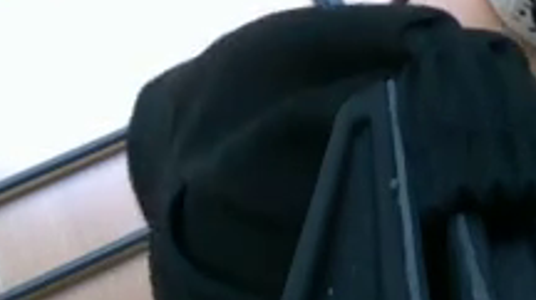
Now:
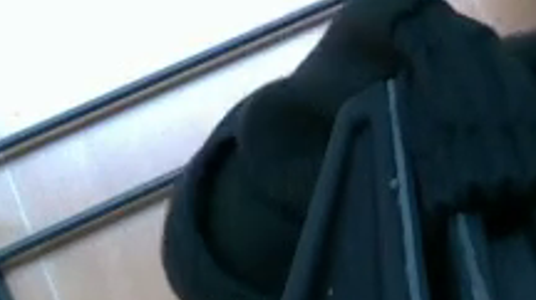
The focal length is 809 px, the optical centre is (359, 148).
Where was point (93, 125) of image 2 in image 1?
[67, 178]
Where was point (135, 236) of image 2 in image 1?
[110, 294]
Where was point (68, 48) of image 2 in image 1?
[42, 99]
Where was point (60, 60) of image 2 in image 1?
[35, 112]
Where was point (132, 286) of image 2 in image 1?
out of view
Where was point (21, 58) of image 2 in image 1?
out of view
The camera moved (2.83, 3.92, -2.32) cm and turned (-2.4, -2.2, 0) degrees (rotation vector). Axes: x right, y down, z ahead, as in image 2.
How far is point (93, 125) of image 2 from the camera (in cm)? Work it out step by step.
Match in image 1: (67, 178)
Lens distortion: small
With the camera's turn undone = (67, 178) rotated by (2.4, 2.2, 0) degrees = (102, 144)
Disparity in y = 144 - 125 = 19 px
Pixels from centre = 144 - 148 = -4 px
Depth = (focal length * move down - pixels from centre * move ahead) / disparity = (809 * 3.92 - (-4) * (-2.32)) / 19 = (3171.28 - 9.28) / 19 = 3162 / 19 = 166.4 cm
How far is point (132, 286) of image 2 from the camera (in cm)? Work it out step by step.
Match in image 1: out of view, so can't triangulate
Depth ~ 159.8 cm
